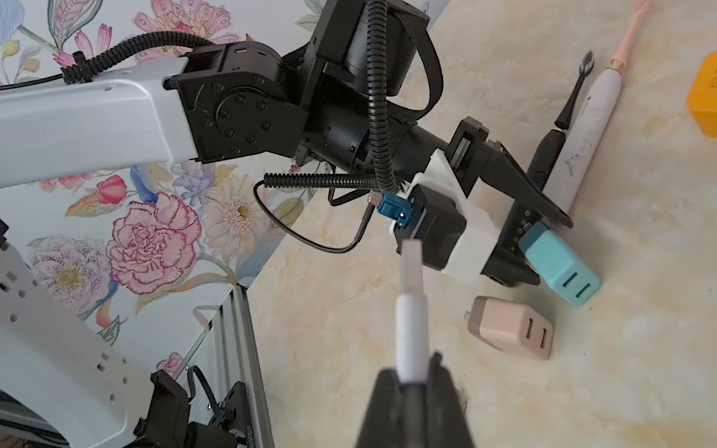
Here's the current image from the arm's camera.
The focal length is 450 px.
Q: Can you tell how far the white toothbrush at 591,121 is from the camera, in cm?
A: 34.2 cm
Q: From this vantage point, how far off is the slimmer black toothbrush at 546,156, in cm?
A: 36.2 cm
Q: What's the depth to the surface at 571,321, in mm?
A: 312 mm
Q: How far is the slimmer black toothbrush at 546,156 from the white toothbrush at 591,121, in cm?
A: 4.5 cm
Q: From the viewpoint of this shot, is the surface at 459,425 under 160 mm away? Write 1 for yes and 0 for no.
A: 1
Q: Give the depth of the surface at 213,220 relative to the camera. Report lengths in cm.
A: 79.4 cm
